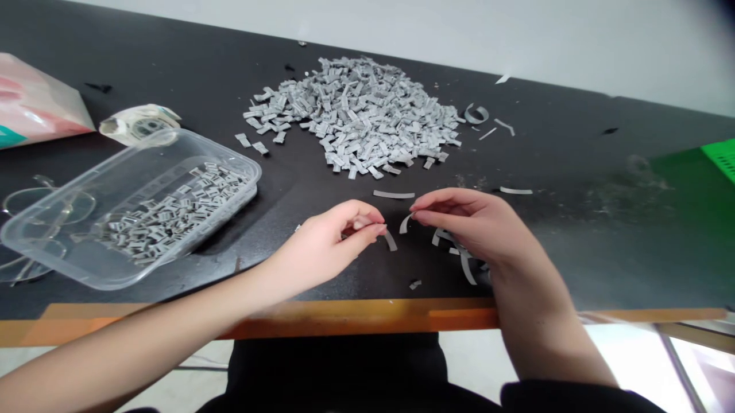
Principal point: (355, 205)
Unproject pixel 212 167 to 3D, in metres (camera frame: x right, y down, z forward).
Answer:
(-0.175, -0.062, 0.221)

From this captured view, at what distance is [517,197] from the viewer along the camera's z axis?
0.949 ft

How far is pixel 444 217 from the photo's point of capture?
0.570 feet

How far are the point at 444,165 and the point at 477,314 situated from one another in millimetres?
272

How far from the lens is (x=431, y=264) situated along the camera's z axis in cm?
30.8

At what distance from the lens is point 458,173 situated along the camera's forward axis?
0.945 ft

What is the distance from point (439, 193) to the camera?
0.581 feet

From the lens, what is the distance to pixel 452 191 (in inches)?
6.88

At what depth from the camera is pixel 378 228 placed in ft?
0.57

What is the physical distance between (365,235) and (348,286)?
18.9cm

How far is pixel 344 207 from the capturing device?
160mm

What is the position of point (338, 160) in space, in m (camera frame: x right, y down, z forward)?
(-0.023, -0.086, 0.254)

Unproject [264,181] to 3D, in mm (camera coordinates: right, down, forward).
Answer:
(-121, -44, 240)

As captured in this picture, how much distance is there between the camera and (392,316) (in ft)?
0.68
